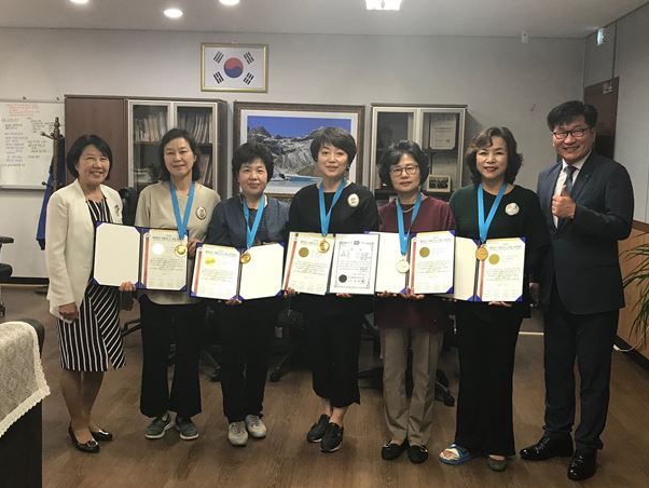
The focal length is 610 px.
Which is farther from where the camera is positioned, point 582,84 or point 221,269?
point 582,84

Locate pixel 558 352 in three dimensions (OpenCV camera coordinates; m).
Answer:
(1.05, 0.49, 2.73)

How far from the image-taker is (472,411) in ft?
8.81

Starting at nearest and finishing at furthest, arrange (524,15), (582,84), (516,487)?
(516,487), (524,15), (582,84)

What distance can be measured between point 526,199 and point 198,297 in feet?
4.84

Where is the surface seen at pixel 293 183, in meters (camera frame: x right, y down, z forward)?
(-0.31, -0.61, 6.12)

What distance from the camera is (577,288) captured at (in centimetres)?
255

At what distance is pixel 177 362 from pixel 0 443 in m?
1.05

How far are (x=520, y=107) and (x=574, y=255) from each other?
150 inches

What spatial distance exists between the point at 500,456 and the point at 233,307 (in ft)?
4.43

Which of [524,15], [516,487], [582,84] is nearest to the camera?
[516,487]

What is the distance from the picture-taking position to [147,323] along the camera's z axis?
2768mm

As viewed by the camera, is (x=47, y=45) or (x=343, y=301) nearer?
(x=343, y=301)

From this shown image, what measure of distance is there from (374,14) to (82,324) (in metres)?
3.70

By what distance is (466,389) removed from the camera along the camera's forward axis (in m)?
2.65

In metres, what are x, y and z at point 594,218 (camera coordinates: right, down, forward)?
(1.08, -0.10, 2.42)

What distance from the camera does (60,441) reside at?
290 cm

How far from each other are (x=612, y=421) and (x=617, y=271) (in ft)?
3.84

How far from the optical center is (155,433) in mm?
2940

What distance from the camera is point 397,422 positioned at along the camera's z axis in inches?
109

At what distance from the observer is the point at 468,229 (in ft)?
8.44

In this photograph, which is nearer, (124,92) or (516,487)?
(516,487)

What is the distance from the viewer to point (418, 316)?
8.57 ft
